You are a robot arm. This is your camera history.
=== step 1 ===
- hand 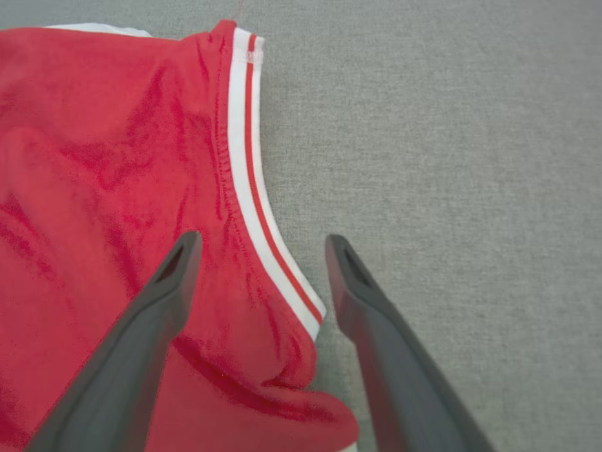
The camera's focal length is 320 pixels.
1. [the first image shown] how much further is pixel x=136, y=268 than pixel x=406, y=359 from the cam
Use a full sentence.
Subtracting the depth of pixel x=406, y=359 from that of pixel x=136, y=268 gives 77 mm.
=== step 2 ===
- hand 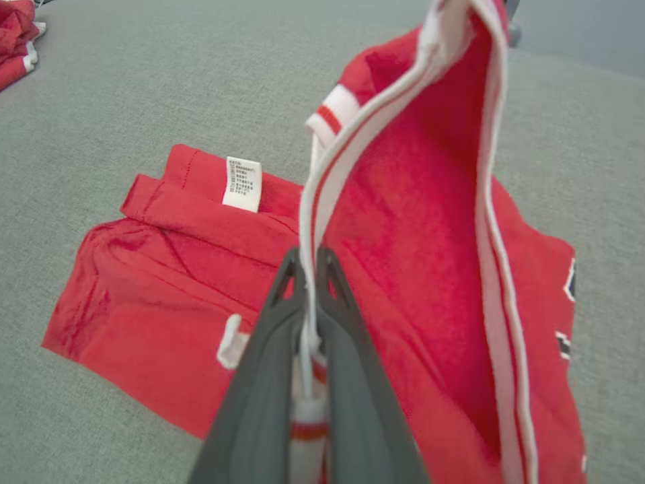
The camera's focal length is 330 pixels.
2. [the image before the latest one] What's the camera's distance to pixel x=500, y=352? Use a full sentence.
Pixel x=500, y=352 is at a depth of 150 mm.
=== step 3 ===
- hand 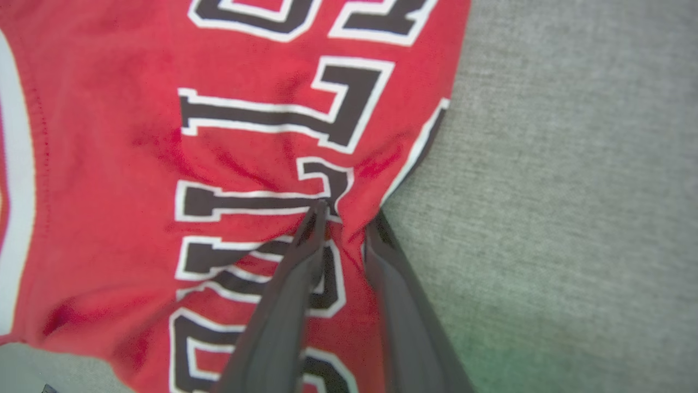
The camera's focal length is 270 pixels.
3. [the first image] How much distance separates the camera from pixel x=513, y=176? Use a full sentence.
Measured from the camera, pixel x=513, y=176 is 178 mm away.
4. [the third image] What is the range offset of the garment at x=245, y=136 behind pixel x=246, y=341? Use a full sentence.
The depth offset of the garment at x=245, y=136 relative to pixel x=246, y=341 is 26 mm.
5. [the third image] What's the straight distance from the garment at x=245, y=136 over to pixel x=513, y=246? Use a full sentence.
The straight-line distance between the garment at x=245, y=136 and pixel x=513, y=246 is 90 mm.
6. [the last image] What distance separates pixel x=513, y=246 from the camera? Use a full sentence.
Seen from the camera, pixel x=513, y=246 lies at a depth of 83 mm.
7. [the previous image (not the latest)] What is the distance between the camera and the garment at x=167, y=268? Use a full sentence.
The range from the camera to the garment at x=167, y=268 is 194 mm.
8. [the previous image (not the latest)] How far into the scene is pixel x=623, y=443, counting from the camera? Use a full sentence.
The depth of pixel x=623, y=443 is 154 mm.
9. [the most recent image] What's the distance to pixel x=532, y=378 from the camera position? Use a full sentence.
In camera coordinates, pixel x=532, y=378 has a depth of 82 mm.
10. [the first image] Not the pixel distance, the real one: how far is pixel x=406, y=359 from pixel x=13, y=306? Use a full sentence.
From pixel x=406, y=359 to pixel x=13, y=306 it is 177 mm.
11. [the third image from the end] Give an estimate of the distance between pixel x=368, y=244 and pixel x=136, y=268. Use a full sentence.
A straight line from pixel x=368, y=244 to pixel x=136, y=268 would be 115 mm long.
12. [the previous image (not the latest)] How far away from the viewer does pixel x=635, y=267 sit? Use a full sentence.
Pixel x=635, y=267 has a depth from the camera of 190 mm.
